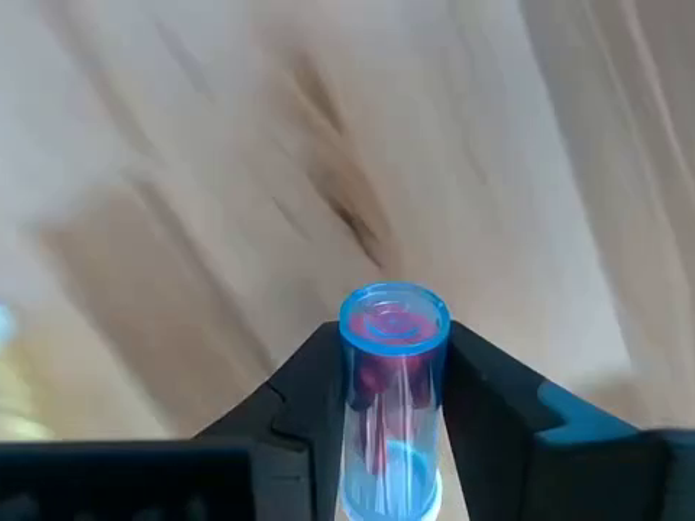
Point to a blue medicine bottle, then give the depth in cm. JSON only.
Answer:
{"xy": [393, 381], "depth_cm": 8.9}

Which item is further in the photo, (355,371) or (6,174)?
(6,174)

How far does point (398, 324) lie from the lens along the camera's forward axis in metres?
0.093

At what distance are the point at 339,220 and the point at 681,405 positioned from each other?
4.26 inches

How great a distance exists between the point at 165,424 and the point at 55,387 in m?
0.035

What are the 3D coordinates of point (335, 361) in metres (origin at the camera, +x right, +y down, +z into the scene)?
(-0.002, 0.018, 0.084)

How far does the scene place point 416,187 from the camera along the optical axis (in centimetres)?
11.2

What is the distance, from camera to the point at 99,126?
11.2 centimetres

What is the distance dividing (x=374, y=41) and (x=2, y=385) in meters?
0.146

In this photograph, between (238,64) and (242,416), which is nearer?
(242,416)

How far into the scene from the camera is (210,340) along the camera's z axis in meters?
0.131

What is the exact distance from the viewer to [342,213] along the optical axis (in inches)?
4.55

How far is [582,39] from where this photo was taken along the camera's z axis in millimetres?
99

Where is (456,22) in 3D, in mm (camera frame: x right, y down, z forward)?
(23, -51, 99)

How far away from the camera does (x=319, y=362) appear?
0.082 metres

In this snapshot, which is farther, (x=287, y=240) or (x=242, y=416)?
(x=287, y=240)

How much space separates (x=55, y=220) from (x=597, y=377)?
15.1 centimetres

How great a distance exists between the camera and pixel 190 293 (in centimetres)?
12.6
